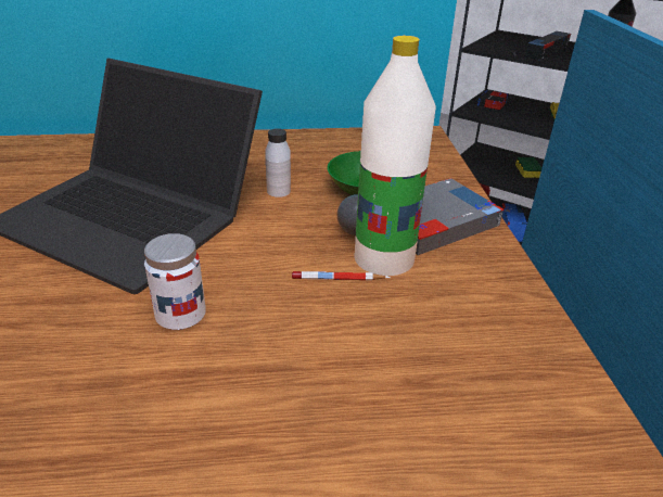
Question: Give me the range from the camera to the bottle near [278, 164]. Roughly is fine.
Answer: Approximately 0.94 m

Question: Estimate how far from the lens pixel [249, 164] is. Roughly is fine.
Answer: Approximately 1.08 m

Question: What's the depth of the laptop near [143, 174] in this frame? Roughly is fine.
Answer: Approximately 0.97 m

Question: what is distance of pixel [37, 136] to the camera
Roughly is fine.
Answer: Approximately 1.16 m

